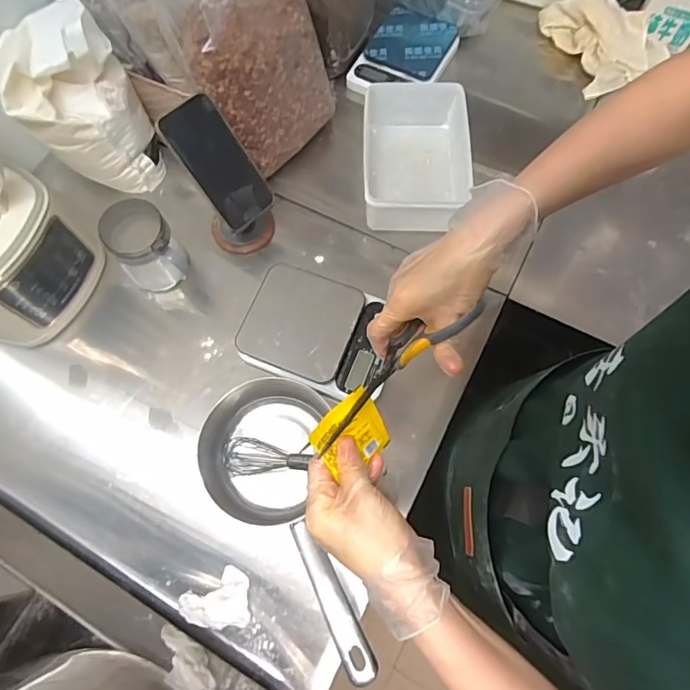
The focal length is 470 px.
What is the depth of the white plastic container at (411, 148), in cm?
70.2
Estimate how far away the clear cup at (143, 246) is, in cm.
64.1
